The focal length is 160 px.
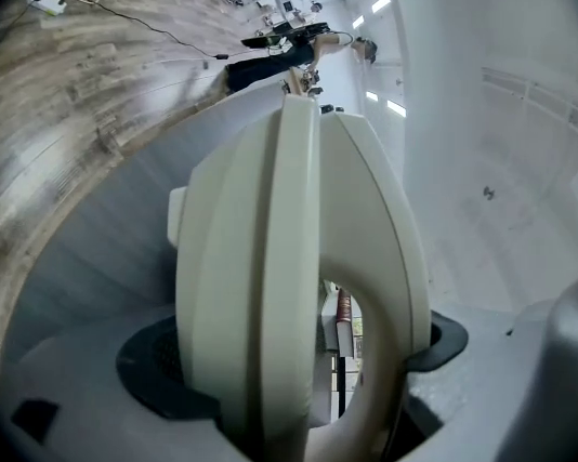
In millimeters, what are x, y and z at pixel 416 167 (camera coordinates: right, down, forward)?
(2327, -1143, 2383)

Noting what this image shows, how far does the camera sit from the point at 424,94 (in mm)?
1357

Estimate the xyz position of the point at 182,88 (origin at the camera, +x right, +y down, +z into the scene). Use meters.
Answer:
(-0.793, -1.009, 0.821)

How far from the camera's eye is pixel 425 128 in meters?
1.750

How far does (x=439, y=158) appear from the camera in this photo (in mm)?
2054

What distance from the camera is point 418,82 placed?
4.159 feet

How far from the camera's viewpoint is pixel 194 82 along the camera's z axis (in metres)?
0.914

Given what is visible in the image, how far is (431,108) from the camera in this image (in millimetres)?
1476

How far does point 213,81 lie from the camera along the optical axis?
1125mm

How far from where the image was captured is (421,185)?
264.3cm

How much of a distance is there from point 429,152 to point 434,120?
587 mm
